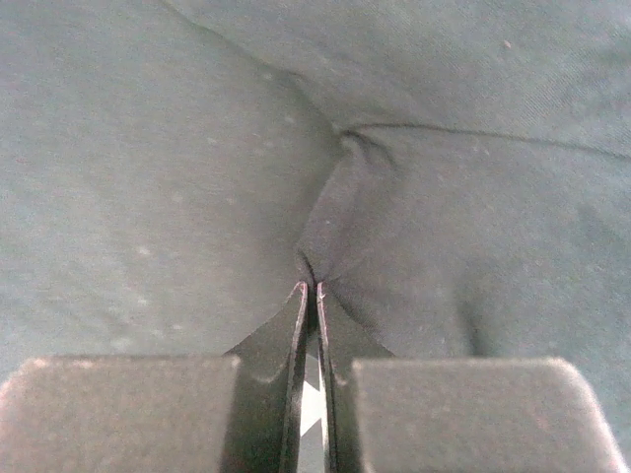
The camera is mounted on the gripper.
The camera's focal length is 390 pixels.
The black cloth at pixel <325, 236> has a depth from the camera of 17 cm.
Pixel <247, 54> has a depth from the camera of 16 cm.
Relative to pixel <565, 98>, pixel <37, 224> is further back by 6 cm.
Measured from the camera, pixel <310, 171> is 17 cm away.
